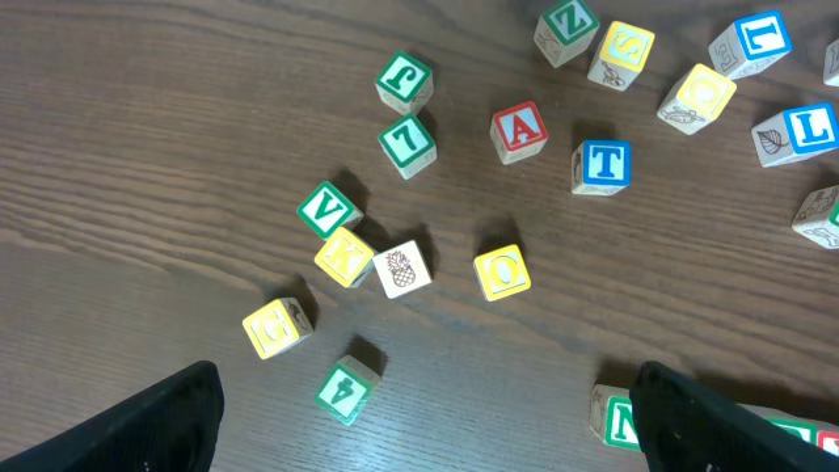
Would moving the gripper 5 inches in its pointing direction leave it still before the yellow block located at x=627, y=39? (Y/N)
Y
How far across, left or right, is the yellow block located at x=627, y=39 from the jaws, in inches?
right by 5.5 inches
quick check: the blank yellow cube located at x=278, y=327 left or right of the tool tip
left
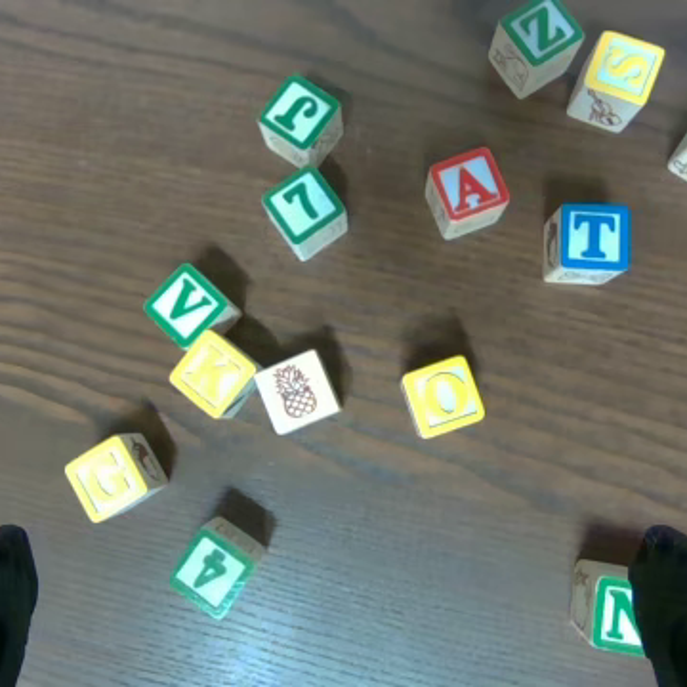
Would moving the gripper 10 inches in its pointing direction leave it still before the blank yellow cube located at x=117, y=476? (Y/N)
N
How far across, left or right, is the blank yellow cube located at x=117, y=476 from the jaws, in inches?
left by 3.7 inches
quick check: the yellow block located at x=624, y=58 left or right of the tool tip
right
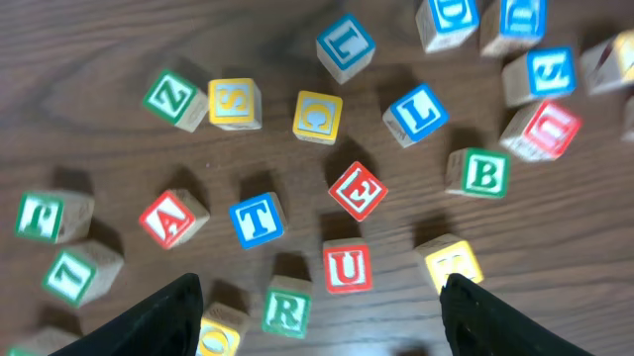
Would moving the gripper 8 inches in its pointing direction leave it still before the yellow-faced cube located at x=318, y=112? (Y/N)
N
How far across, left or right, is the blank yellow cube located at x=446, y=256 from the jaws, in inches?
right by 3.3 inches
